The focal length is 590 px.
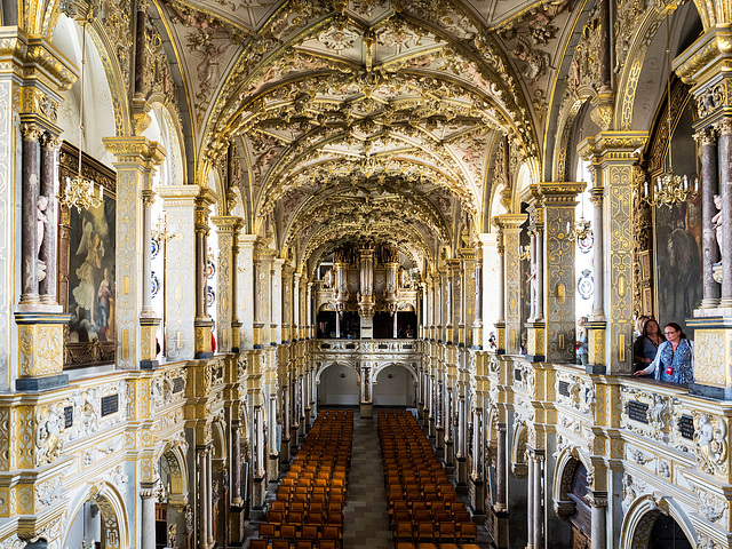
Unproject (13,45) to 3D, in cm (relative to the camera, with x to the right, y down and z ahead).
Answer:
(-334, -217, 561)

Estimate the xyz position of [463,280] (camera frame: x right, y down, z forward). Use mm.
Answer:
(3445, 222, 20859)

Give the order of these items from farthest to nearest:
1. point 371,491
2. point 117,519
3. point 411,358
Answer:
point 411,358
point 371,491
point 117,519

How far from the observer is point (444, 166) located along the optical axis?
18.8 metres

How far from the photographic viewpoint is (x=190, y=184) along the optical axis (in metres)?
11.7

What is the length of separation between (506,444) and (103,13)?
12.4 metres

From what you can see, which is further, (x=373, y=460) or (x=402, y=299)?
(x=402, y=299)

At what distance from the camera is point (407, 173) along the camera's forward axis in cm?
2164

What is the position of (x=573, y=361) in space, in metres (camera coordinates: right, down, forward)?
(3.91, 1.65, 11.15)

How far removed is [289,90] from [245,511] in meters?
12.6

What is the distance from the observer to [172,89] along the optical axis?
1093 cm

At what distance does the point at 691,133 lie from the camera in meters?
10.6

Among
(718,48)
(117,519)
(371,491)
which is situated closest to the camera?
(718,48)

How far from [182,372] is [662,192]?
28.2ft

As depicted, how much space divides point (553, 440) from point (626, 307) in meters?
3.81

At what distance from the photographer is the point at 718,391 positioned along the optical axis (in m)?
5.39

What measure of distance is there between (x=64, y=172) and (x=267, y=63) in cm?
434

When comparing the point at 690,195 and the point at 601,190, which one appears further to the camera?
the point at 690,195

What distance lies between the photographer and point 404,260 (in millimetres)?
43906

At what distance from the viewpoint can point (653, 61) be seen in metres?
8.10

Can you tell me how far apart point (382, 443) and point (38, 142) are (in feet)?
84.7

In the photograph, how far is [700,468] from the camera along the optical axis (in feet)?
19.0
